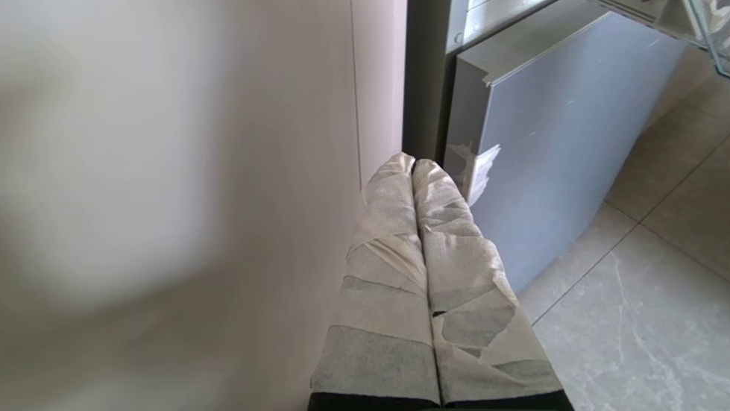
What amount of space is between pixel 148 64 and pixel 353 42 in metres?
0.165

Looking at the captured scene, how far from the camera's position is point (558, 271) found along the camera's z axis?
119.9cm

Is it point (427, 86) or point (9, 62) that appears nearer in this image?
point (9, 62)

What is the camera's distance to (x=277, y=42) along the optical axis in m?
0.333

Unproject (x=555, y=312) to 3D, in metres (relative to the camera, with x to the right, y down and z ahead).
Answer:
(0.447, 0.251, 1.132)

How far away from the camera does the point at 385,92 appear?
483mm

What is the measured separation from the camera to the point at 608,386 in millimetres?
1031

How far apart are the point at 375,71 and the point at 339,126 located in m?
0.065

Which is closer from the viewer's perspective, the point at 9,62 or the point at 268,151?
the point at 9,62

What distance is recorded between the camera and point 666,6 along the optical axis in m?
0.380

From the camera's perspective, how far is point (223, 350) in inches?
23.35

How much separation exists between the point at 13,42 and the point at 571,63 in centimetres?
51.9

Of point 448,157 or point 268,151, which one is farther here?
point 448,157

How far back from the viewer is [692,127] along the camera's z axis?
1.491 metres

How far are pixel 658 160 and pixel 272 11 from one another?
1.432m

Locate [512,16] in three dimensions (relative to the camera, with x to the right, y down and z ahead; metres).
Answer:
(0.161, -0.208, 0.527)

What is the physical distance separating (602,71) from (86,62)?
596mm

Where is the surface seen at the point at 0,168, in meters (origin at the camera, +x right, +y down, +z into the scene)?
(-0.237, -0.024, 0.314)

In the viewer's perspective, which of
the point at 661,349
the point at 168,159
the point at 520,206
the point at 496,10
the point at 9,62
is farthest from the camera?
the point at 661,349

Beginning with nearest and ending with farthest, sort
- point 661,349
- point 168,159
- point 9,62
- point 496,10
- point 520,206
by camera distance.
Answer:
point 9,62
point 168,159
point 496,10
point 520,206
point 661,349

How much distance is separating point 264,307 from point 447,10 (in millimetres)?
372

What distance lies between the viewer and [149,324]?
49.5cm

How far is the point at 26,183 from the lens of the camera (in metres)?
0.328
